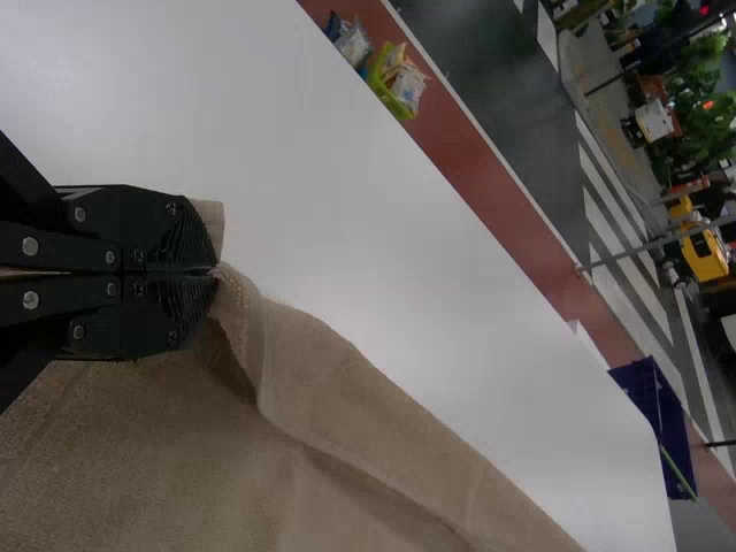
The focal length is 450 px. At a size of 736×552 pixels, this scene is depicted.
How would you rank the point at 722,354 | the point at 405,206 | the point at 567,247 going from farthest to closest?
the point at 722,354 → the point at 567,247 → the point at 405,206

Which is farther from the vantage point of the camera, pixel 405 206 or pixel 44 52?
pixel 405 206

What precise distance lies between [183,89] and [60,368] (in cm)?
22.7

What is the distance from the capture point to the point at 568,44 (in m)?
6.993

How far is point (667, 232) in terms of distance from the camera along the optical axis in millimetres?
7126

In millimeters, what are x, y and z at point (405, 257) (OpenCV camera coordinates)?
(40, -15, 480)

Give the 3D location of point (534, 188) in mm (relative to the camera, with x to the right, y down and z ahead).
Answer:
(1315, -660, 3550)

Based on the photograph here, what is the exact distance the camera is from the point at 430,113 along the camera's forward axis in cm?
264.1

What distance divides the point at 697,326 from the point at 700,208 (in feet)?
8.672

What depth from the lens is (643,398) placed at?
81.51 inches

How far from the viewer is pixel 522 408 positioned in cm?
54.5

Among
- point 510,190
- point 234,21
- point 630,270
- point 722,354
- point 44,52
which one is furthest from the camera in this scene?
point 722,354

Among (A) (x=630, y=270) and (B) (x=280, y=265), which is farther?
(A) (x=630, y=270)

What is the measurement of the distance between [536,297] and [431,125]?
2093mm

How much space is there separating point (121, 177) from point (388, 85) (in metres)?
1.873

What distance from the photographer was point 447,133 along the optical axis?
8.897 ft

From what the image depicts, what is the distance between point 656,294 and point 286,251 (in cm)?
631.8

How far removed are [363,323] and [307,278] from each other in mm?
67

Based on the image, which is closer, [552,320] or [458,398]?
[458,398]

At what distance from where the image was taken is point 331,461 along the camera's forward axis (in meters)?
0.315

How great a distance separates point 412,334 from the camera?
442 millimetres

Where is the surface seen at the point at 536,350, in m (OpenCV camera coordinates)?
(0.236, 0.110, 0.629)

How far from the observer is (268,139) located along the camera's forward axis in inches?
15.55
